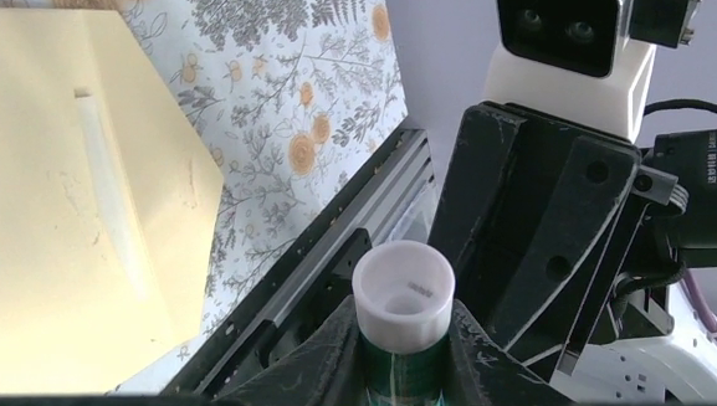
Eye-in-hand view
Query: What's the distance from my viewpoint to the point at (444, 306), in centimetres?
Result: around 10.1 centimetres
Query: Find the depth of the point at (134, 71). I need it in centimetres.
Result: around 35.2 centimetres
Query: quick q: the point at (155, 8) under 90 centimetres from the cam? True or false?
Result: true
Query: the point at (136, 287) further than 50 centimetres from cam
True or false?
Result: false
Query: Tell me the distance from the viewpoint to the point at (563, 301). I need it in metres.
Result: around 0.181 metres
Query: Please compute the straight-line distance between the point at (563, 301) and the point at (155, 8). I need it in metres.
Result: around 0.320 metres
